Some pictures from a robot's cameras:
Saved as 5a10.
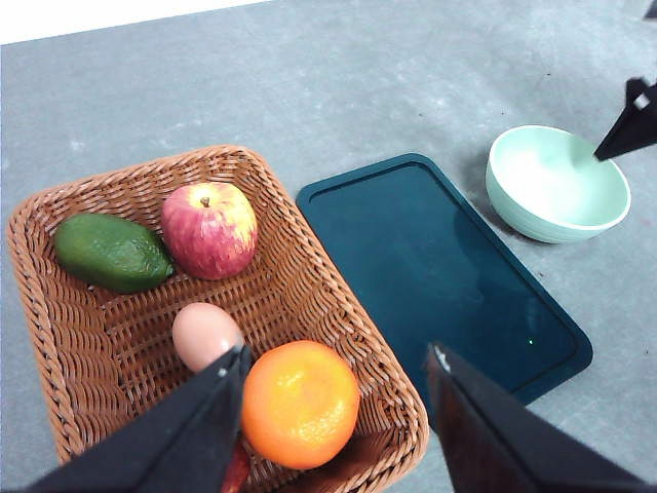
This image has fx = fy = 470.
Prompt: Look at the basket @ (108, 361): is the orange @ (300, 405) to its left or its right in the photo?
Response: right

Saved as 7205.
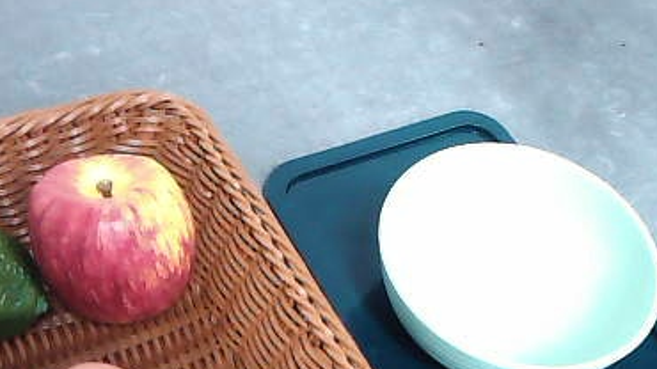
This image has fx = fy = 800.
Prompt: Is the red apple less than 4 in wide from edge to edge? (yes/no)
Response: yes

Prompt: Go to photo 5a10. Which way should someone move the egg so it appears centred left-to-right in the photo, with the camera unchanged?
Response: right

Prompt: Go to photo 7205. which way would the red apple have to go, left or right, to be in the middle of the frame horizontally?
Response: right

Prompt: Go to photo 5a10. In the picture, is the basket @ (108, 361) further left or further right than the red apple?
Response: left

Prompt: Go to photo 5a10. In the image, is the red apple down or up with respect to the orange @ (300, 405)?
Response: up

